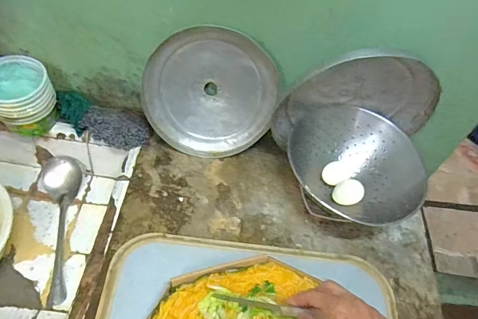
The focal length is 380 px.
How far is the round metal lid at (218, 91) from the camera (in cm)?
68.9
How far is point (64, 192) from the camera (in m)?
0.69
